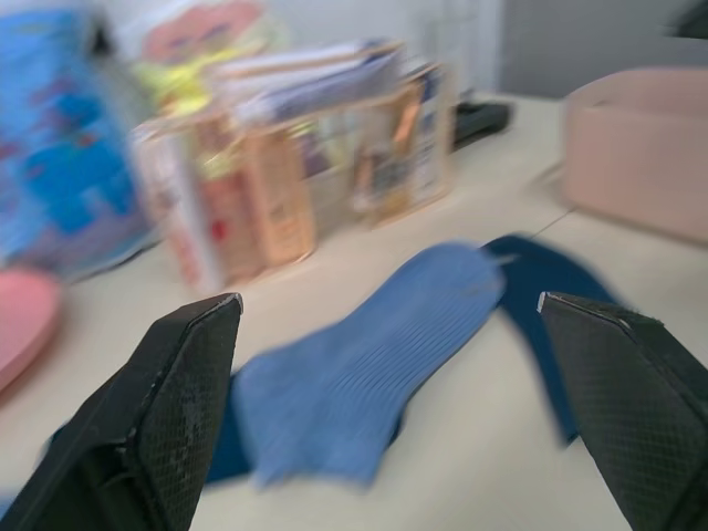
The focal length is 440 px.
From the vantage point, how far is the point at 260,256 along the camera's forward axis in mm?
381

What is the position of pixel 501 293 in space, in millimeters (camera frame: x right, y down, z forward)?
(107, 22, 313)

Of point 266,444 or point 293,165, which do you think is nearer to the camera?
point 266,444

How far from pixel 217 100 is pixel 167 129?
0.139 feet

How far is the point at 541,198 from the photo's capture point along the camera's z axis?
17.19 inches

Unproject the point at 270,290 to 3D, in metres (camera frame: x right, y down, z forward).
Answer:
(-0.069, 0.023, 0.368)

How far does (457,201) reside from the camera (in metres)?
0.455

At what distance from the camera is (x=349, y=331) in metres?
0.286

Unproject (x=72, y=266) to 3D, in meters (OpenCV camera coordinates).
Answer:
(-0.263, 0.003, 0.407)

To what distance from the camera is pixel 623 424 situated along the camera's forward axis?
0.235 feet

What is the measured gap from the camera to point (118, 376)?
0.065 metres

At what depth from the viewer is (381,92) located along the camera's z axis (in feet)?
1.140

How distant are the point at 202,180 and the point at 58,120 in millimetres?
173

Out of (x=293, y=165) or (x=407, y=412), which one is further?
(x=293, y=165)

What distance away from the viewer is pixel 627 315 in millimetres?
76

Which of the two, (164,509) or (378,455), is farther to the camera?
(378,455)

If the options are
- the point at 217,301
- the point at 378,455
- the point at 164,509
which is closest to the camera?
the point at 164,509

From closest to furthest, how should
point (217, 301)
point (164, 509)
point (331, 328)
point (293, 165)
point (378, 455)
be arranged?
point (164, 509), point (217, 301), point (378, 455), point (331, 328), point (293, 165)

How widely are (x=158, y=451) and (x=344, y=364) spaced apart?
0.676 ft

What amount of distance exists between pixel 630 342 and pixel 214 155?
31.5 cm

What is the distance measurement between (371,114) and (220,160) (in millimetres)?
134

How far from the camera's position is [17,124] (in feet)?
1.225
